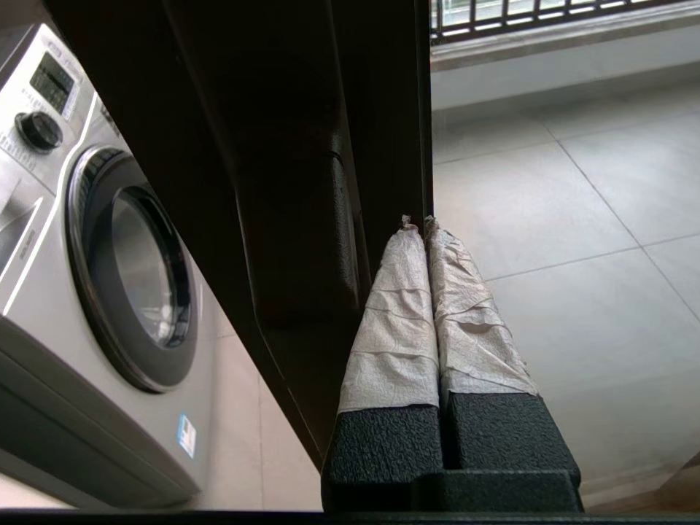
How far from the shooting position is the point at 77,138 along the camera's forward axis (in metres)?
0.794

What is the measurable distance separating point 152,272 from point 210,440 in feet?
1.470

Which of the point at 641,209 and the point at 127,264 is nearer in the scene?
the point at 127,264

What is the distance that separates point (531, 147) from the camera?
5.842 ft

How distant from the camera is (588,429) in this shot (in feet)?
3.660

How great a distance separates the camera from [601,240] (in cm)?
147.8

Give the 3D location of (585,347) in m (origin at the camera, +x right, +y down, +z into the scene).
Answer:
(0.644, 0.232, 1.250)

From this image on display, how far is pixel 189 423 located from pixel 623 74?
2.092 meters

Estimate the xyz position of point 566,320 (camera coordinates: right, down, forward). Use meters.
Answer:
(0.619, 0.165, 1.308)

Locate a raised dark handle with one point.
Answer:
[343,233]

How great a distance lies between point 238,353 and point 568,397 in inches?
34.76

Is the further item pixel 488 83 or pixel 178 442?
pixel 488 83

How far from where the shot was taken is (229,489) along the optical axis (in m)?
1.100

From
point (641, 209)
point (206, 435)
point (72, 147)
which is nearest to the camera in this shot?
point (72, 147)

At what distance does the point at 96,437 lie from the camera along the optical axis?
0.795m

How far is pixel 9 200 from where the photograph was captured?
24.62 inches

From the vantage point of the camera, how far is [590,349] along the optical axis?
124.5 centimetres

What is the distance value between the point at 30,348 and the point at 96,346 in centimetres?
12.4
